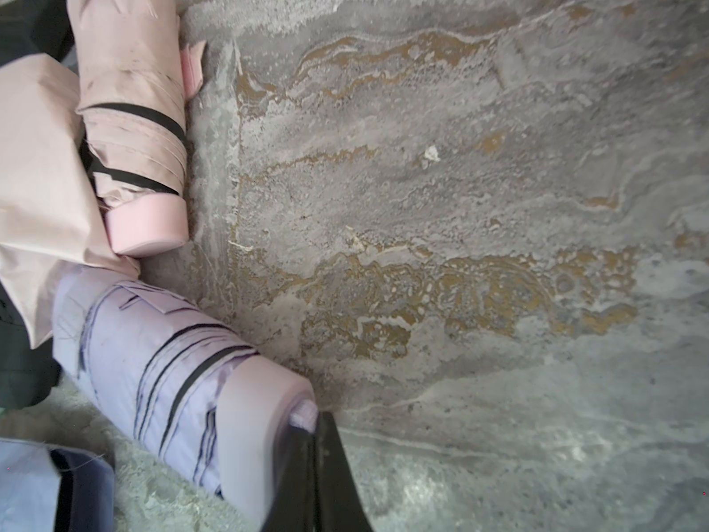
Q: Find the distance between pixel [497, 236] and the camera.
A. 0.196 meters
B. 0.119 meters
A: B
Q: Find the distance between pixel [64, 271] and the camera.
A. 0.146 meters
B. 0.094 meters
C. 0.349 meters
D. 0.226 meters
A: A
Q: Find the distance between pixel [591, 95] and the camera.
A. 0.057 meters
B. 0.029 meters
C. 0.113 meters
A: C
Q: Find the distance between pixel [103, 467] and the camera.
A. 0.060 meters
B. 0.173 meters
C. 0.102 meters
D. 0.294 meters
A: B
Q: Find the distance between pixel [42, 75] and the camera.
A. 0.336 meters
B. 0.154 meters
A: B
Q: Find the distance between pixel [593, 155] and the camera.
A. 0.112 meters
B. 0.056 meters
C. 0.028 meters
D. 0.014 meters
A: A
